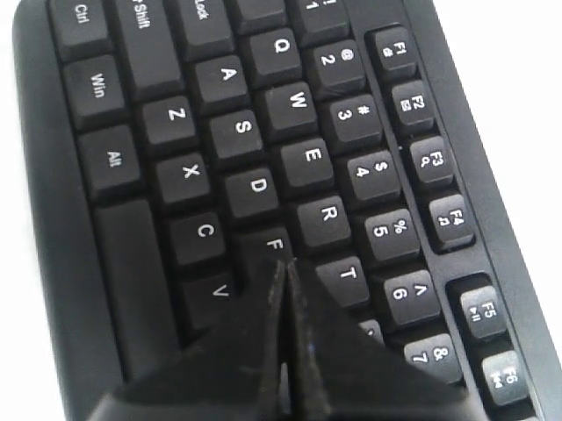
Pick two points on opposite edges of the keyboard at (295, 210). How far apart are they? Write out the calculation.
Actual span ≈ 14.5 cm
Edges: (33, 210), (504, 210)
Span in pixels = 504 - 33 = 471 px
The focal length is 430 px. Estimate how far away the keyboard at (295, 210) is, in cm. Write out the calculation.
Depth = focal length · actual span / span in pixels = 430 · 14.5 / 471 = 13.2 cm
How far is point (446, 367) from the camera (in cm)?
12.4
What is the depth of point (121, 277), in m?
0.127
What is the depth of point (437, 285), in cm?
13.1
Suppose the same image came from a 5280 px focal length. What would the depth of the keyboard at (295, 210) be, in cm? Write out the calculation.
Depth = focal length · actual span / span in pixels = 5280 · 14.5 / 471 = 162.5 cm
